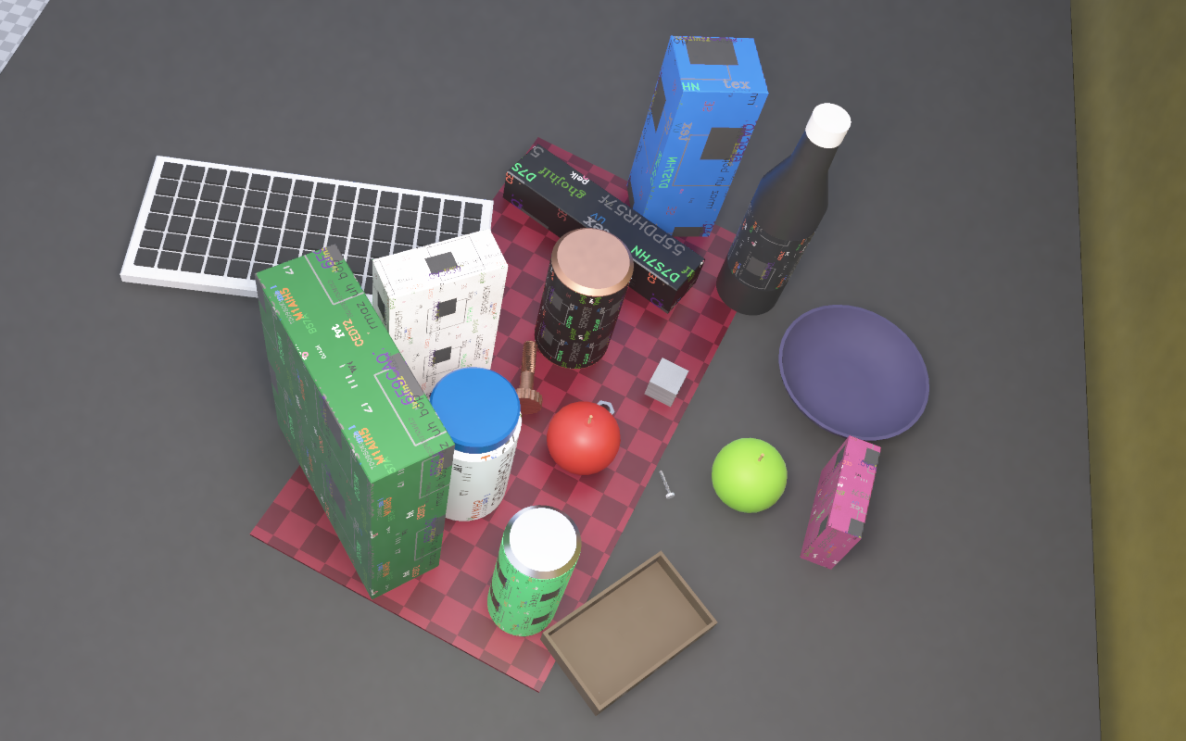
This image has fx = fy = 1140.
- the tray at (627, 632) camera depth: 87.3 centimeters
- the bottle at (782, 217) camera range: 92.7 centimeters
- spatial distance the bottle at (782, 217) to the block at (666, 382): 16.8 centimeters
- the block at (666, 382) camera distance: 96.9 centimeters
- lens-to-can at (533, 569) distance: 74.7 centimeters
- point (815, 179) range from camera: 90.2 centimeters
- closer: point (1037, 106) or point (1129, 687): point (1129, 687)
